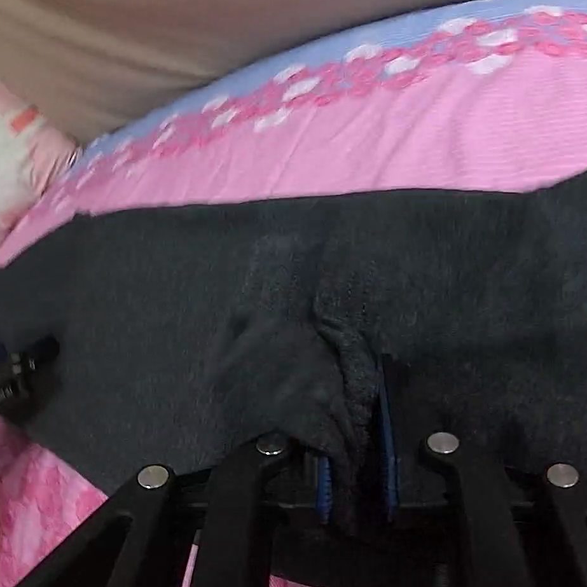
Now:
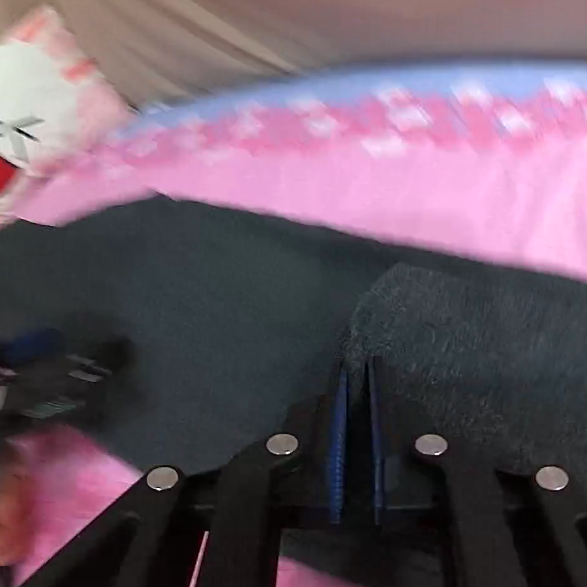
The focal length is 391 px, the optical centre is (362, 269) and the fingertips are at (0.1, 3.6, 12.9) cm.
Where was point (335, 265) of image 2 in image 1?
[219, 241]
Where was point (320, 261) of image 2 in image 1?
[207, 241]
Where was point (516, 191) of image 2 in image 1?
[386, 130]
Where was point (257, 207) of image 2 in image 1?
[158, 203]
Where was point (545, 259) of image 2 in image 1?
[409, 187]
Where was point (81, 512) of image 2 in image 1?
[45, 512]
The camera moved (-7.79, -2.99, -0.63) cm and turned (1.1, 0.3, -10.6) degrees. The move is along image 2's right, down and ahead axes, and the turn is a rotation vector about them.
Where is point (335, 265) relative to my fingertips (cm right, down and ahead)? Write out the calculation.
In image 1: (219, 241)
Lens distortion: too large to triangulate
Estimated depth ≈ 22.2 cm
Right of the camera = (x - centre x) · depth / focal length = (335 - 362) · 22.2 / 391 = -1.5 cm
Down from the camera = (y - centre y) · depth / focal length = (265 - 269) · 22.2 / 391 = -0.2 cm
Offset = (right, down, depth) - fingertips = (-1.5, -0.2, 22.2) - (0.1, 3.6, 12.9) = (-1.6, -3.8, 9.3) cm
Between the fingers? no
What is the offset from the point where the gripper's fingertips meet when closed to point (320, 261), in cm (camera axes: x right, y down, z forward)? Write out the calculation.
In image 1: (207, 241)
Lens distortion: too large to triangulate
Estimated depth ≈ 22.6 cm
Right of the camera = (x - centre x) · depth / focal length = (320 - 362) · 22.6 / 391 = -2.4 cm
Down from the camera = (y - centre y) · depth / focal length = (261 - 269) · 22.6 / 391 = -0.5 cm
Offset = (right, down, depth) - fingertips = (-2.4, -0.5, 22.6) - (0.1, 3.6, 12.9) = (-2.5, -4.1, 9.7) cm
Between the fingers? no
